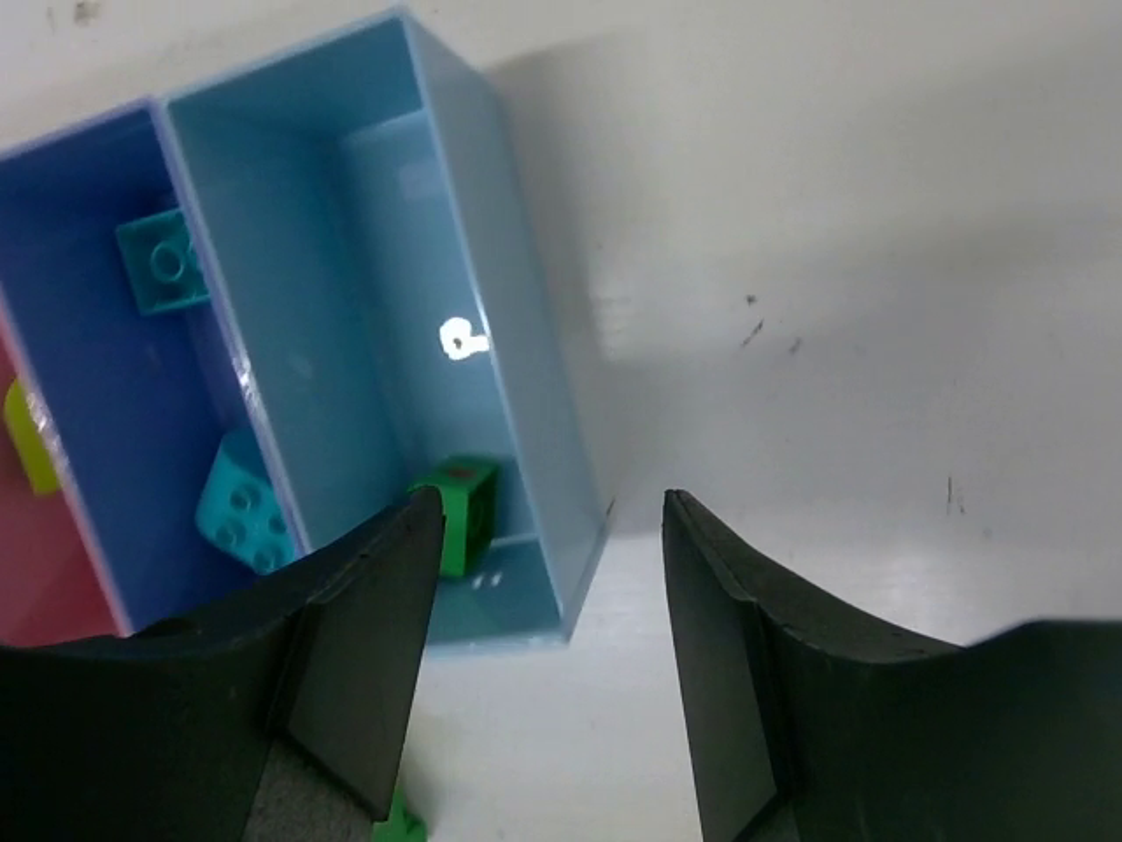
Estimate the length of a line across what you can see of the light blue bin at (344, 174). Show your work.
Real size ≈ 9.8 cm
Edge pixels: (248, 398), (545, 304)
Size in pixels = √((545 - 248)² + (398 - 304)²) = 312 px
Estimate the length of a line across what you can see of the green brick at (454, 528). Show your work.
Real size ≈ 4.3 cm
Edge pixels: (454, 458), (454, 576)
Size in pixels = 576 - 458 = 118 px
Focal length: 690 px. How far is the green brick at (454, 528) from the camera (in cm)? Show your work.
Distance = focal length × real size / size in pixels = 690 × 4.3 / 118 = 25.1 cm
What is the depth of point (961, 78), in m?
0.204
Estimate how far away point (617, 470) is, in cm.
25.2
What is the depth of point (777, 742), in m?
0.065
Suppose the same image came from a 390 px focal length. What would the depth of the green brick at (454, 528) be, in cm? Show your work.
Distance = focal length × real size / size in pixels = 390 × 4.3 / 118 = 14.2 cm
